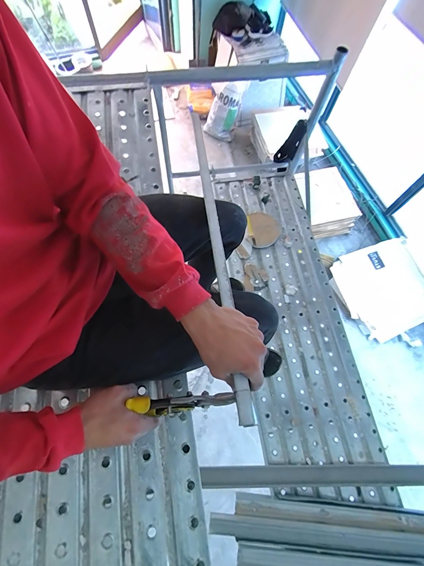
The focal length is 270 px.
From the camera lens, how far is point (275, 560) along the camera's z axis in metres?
0.756

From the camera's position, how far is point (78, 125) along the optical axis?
0.311m

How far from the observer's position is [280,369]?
37.25 inches

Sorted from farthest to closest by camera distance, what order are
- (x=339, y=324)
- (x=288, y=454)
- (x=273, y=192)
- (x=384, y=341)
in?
(x=384, y=341), (x=273, y=192), (x=339, y=324), (x=288, y=454)

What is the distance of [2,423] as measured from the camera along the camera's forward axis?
0.310 m

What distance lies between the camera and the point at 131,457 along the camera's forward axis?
1.509ft

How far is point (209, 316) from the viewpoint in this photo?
342 millimetres

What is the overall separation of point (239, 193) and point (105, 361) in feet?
3.364

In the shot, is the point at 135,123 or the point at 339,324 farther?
the point at 339,324

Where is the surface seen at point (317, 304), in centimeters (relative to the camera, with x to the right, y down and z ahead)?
(41.2, 8.3, 105.1)

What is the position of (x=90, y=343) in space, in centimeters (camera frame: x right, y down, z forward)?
(-18.0, 8.9, 39.6)

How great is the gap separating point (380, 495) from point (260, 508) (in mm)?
372

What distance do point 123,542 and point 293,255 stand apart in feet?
3.267

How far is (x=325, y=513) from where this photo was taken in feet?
2.555

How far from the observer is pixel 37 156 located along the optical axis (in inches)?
11.14

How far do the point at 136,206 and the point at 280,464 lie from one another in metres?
0.890

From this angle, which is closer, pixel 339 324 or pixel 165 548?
pixel 165 548

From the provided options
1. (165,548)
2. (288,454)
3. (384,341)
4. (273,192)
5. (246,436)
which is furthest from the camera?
(384,341)

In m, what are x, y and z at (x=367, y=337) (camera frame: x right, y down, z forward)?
(1.390, 0.485, 2.400)

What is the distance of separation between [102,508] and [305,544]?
0.669 meters

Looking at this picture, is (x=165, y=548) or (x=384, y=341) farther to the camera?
(x=384, y=341)

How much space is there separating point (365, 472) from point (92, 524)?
0.810 meters

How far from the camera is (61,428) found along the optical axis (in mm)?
327
